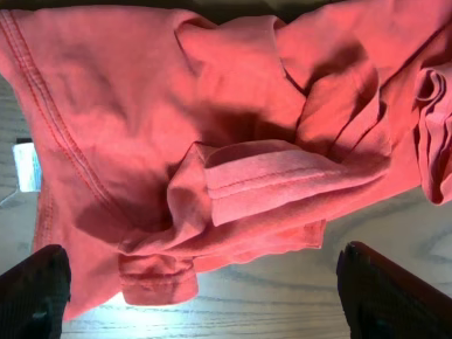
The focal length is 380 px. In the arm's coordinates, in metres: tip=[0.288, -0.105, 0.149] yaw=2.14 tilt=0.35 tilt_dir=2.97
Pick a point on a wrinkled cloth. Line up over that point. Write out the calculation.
Wrinkled cloth: pixel (227, 132)
Spot straight below the gripper: (148, 144)
Error right in the image: about 0.048 m
Error up in the image: about 0.005 m
Image right, in the arm's axes = (cos(yaw), sin(yaw)) = (cos(2.14), sin(2.14)) = (-0.539, 0.842)
Image up, in the arm's axes = (-sin(yaw), cos(yaw)) = (-0.842, -0.539)
Move = error right * image right + error up * image up = 0.048 * (-0.539, 0.842) + 0.005 * (-0.842, -0.539) = (-0.030, 0.038) m
Target = tip + move = (0.288, -0.105) + (-0.030, 0.038) = (0.258, -0.067) m
Length of the move = sqrt((-0.030)^2 + 0.038^2) = 0.048 m
Already lined up (within 0.02 m)? 0.048 >= 0.02, so no
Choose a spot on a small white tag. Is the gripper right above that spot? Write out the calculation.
Small white tag: pixel (23, 151)
Spot straight below the gripper: (148, 144)
Error right in the image: about -0.073 m
Error up in the image: about -0.009 m
Image right, in the arm's axes = (cos(yaw), sin(yaw)) = (cos(2.14), sin(2.14)) = (-0.539, 0.842)
Image up, in the arm's axes = (-sin(yaw), cos(yaw)) = (-0.842, -0.539)
Move = error right * image right + error up * image up = -0.073 * (-0.539, 0.842) + (-0.009) * (-0.842, -0.539) = (0.047, -0.057) m
Target = tip + move = (0.288, -0.105) + (0.047, -0.057) = (0.335, -0.162) m
Length of the move = sqrt(0.047^2 + (-0.057)^2) = 0.074 m
Lined up (within 0.02 m)? 0.074 >= 0.02, so no
